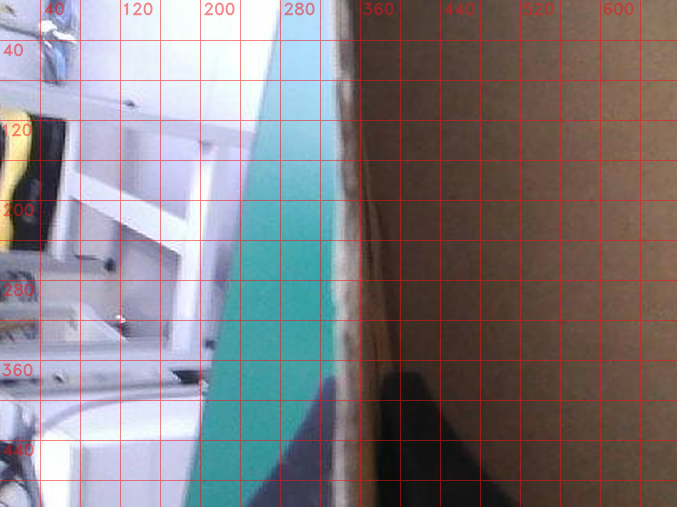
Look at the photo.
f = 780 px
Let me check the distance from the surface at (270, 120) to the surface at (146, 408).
4.3 feet
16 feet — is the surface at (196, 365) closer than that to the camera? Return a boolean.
true
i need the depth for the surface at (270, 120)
1.8 feet
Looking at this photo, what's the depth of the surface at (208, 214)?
6.8 feet
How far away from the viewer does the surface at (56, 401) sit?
5.7 feet
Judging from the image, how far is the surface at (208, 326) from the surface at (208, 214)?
1.3 feet
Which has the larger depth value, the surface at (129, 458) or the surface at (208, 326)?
the surface at (208, 326)
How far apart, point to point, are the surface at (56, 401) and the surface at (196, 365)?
1.4 feet
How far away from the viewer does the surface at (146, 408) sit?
5.8 feet
